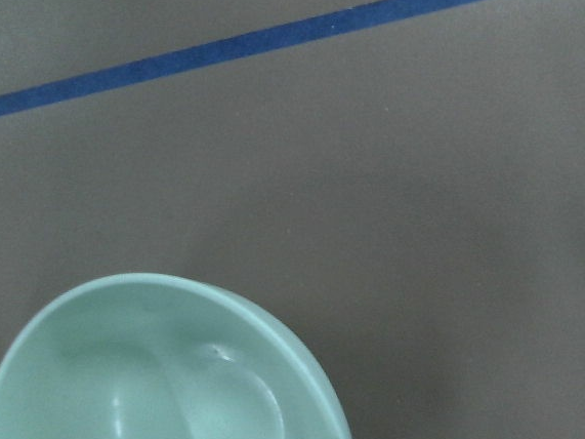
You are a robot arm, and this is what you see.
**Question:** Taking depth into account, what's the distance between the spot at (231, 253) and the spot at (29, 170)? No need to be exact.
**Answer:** 4 inches

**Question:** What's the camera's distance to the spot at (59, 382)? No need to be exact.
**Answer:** 7 inches

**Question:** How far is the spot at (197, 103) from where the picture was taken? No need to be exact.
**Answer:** 8 inches

